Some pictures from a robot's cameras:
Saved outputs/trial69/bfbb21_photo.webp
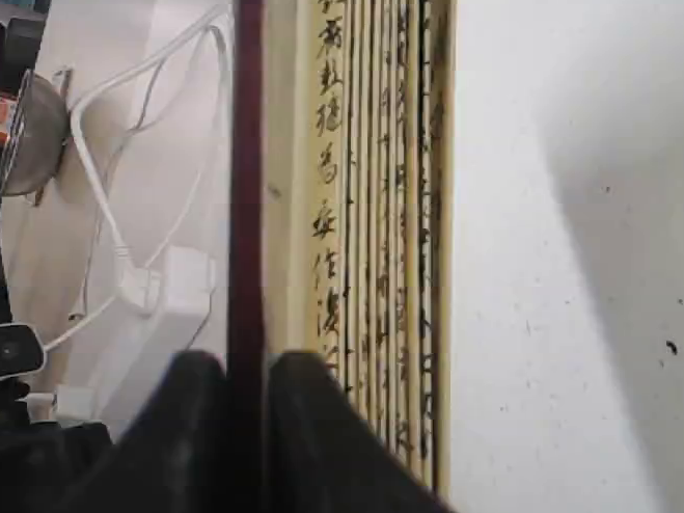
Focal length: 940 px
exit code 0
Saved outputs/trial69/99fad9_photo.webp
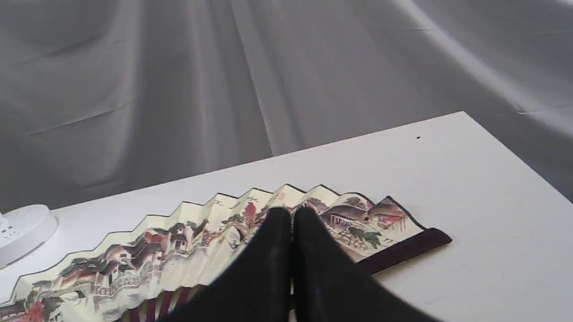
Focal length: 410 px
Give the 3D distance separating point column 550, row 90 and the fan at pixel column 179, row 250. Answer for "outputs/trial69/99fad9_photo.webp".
roughly 872 millimeters

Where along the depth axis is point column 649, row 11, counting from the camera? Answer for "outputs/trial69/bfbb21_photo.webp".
Somewhere near 305 millimeters.

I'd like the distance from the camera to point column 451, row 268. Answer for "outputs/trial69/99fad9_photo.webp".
It's 383 millimeters away.

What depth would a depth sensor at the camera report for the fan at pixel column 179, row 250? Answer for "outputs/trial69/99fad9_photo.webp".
522 millimeters.

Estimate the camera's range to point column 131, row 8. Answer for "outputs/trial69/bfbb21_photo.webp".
1162 millimeters or so.

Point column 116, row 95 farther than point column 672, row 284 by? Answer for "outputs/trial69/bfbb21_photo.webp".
It's 844 millimeters deeper.

